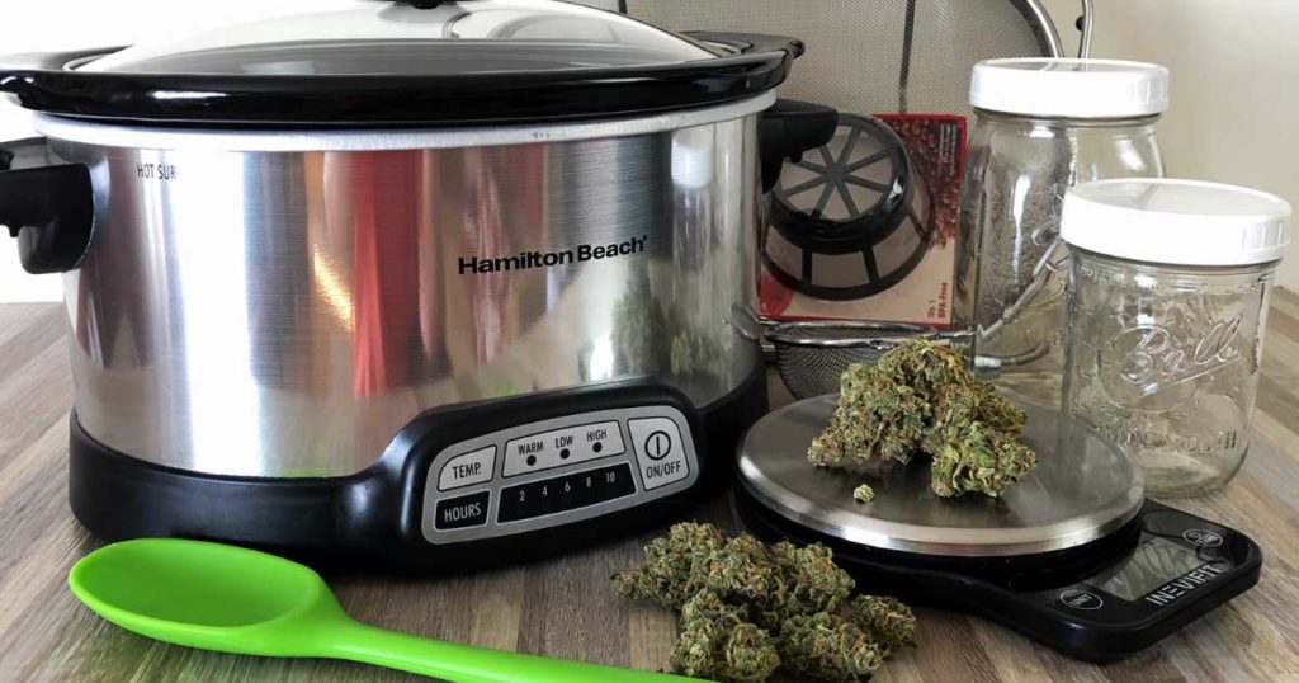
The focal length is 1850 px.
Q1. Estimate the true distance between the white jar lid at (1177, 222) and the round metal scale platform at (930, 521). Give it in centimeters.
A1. 15.6cm

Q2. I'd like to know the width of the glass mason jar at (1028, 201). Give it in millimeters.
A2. 93mm

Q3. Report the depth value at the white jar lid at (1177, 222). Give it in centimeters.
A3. 72.1cm

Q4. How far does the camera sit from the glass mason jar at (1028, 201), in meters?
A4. 0.887m

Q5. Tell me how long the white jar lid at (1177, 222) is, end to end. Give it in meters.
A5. 0.089m

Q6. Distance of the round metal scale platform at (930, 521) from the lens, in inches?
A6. 27.0in

